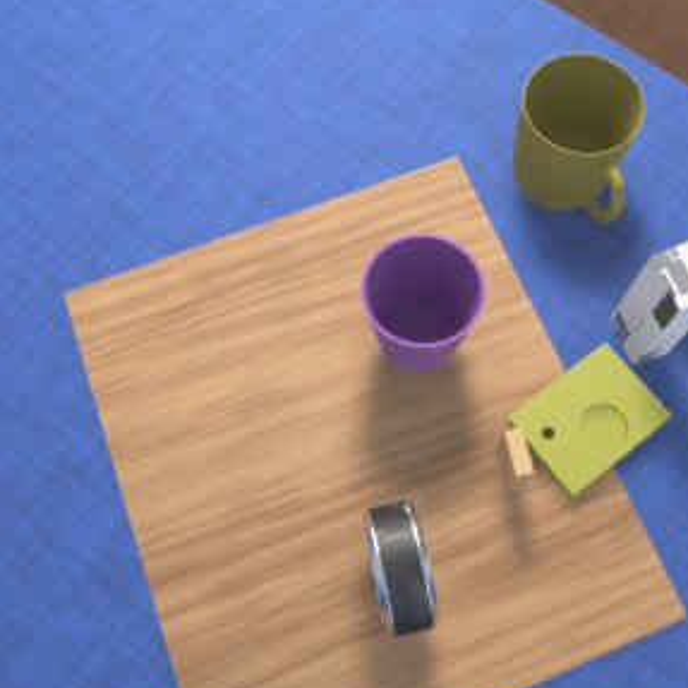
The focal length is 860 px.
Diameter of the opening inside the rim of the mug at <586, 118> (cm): 9.0
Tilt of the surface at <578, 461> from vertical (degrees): 89
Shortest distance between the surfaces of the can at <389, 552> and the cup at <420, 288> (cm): 10.0
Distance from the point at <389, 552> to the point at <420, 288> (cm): 21.6
